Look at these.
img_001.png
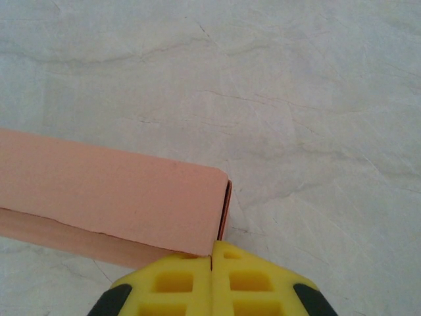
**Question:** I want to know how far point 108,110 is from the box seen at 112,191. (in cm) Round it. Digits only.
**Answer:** 16

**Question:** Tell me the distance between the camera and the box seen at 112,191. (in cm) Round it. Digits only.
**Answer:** 10

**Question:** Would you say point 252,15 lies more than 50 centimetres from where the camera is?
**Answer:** no

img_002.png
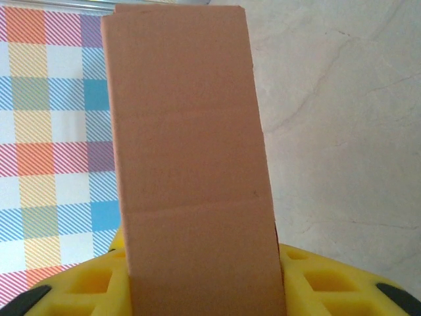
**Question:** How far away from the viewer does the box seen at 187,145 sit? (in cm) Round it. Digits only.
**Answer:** 7

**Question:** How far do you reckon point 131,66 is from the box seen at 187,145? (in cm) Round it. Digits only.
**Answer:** 3

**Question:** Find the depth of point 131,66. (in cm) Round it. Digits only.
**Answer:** 7

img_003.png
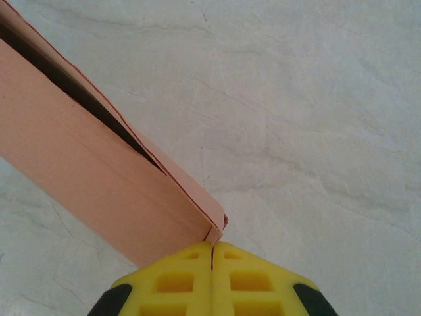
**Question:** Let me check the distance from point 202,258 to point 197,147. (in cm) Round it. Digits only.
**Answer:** 16

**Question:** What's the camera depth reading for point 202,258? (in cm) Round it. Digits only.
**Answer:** 8

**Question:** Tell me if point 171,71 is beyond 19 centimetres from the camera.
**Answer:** yes

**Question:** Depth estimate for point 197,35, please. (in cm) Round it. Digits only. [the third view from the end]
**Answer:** 26

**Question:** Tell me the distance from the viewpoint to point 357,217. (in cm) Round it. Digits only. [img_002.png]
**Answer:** 26

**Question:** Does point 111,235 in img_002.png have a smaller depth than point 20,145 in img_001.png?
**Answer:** no

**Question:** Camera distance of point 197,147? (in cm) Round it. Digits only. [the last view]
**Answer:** 23

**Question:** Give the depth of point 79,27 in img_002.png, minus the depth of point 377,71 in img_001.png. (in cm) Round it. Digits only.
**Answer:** 47

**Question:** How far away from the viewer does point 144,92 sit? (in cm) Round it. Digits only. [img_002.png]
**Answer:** 7

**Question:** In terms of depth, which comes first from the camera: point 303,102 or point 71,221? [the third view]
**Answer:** point 71,221

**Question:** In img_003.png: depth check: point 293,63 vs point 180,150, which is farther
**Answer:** point 293,63

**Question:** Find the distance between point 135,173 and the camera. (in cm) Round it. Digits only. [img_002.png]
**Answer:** 7

